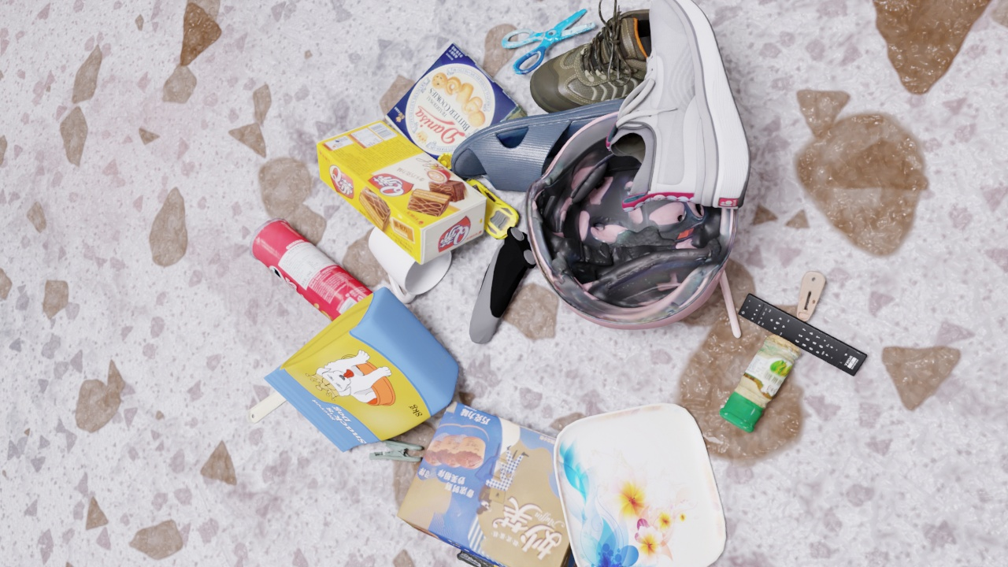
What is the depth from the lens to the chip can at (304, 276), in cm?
102.2
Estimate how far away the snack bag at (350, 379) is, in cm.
92.7
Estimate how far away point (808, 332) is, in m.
0.809
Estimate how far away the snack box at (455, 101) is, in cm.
100.3
